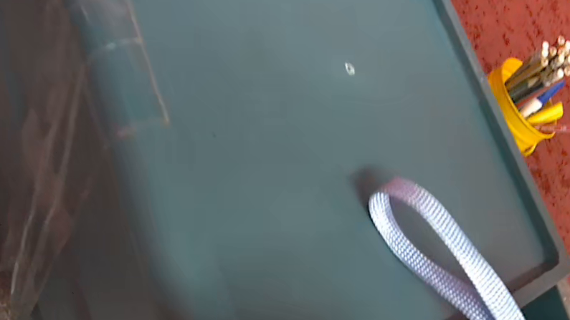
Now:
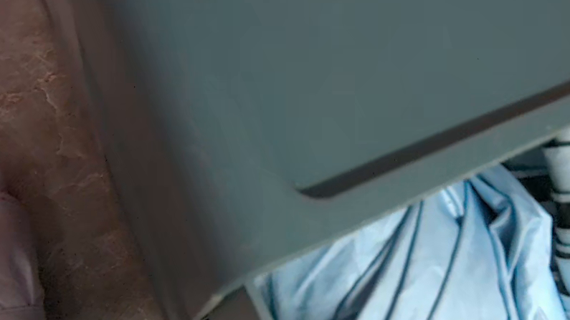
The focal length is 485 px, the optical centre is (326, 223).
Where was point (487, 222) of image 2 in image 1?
out of view
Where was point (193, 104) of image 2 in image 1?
out of view
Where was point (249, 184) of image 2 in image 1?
out of view
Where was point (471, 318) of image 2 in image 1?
out of view
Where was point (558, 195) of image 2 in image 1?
out of view
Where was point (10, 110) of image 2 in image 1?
out of view
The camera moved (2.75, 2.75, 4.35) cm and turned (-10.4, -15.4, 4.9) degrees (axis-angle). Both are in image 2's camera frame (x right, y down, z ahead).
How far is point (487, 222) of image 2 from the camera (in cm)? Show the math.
In image 1: out of view, so can't triangulate
Depth by eye ≈ 10.9 cm
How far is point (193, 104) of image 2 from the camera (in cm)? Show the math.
In image 1: out of view, so can't triangulate
Depth by eye ≈ 7.3 cm
